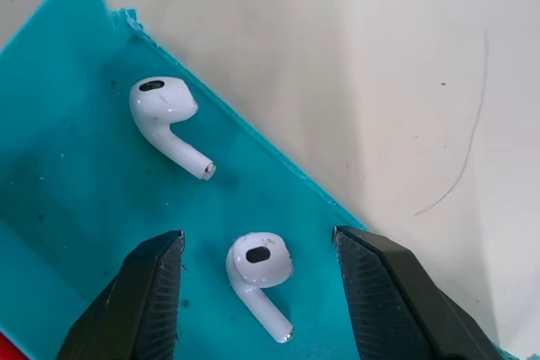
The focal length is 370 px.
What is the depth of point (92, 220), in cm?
12.1
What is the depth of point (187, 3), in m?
0.13
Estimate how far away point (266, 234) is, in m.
0.11
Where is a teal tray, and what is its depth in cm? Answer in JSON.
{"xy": [57, 200], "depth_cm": 12.2}
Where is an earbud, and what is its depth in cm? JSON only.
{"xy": [259, 264], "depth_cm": 10.3}
